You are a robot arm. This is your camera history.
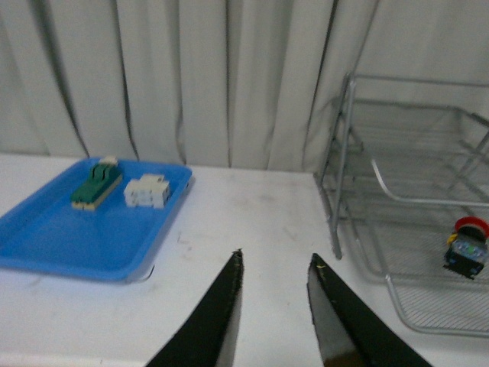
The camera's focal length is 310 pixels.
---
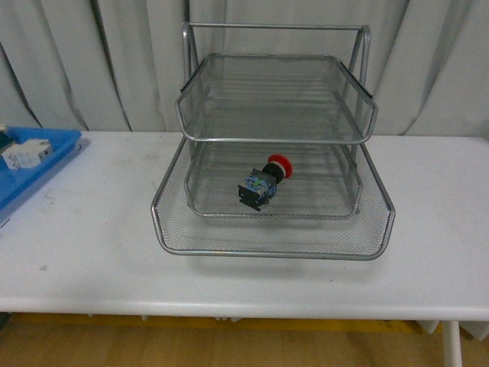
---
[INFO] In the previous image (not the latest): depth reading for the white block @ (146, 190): 55.3cm
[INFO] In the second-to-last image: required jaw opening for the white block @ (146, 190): 8.2cm
